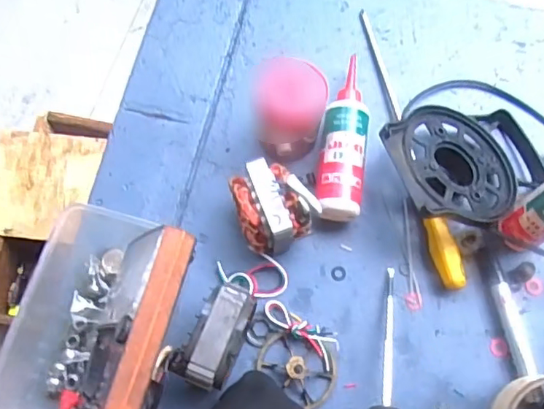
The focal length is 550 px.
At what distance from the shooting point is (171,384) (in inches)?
18.69

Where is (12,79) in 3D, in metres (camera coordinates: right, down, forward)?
(-0.605, -0.290, 1.291)

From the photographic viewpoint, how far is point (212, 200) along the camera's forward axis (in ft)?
1.728

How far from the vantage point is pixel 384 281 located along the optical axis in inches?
19.85

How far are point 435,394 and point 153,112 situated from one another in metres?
0.372

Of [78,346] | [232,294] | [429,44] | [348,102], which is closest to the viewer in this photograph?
[232,294]

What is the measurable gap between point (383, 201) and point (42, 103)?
1.020 m

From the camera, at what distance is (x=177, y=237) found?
0.403m

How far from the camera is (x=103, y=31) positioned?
132.5cm

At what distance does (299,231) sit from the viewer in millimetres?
470

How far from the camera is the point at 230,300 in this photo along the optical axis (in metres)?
0.417

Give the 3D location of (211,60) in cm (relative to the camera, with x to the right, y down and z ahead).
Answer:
(-6.2, -14.8, 57.1)

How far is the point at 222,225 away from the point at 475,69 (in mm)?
311

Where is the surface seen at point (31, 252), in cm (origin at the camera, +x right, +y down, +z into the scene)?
(-46.2, 9.2, 106.4)

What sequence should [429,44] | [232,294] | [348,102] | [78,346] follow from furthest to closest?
[429,44], [348,102], [78,346], [232,294]

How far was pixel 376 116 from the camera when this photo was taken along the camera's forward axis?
550 millimetres

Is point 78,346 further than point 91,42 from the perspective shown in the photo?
No

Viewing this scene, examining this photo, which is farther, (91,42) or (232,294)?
(91,42)

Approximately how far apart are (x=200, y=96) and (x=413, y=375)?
0.332 metres

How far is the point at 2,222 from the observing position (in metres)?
1.050

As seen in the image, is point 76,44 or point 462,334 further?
point 76,44

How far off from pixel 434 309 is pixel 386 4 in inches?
12.75

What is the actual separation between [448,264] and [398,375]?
0.105 meters
